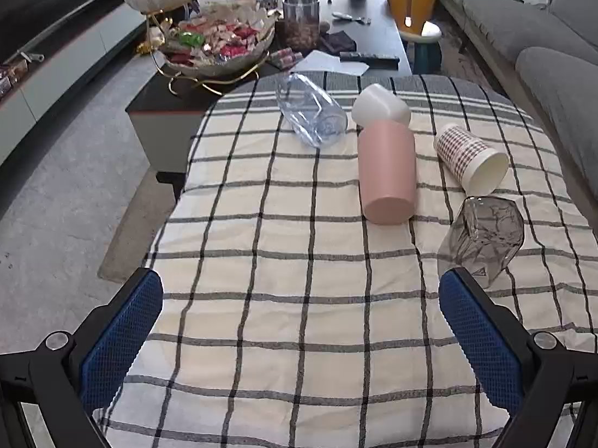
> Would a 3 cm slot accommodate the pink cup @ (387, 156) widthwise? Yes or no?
No
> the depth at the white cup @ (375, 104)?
That's 44.4 cm.
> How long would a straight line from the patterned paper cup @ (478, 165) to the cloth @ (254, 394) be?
Around 33.8 cm, point to point.
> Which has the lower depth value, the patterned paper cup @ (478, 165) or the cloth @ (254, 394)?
The cloth, I think.
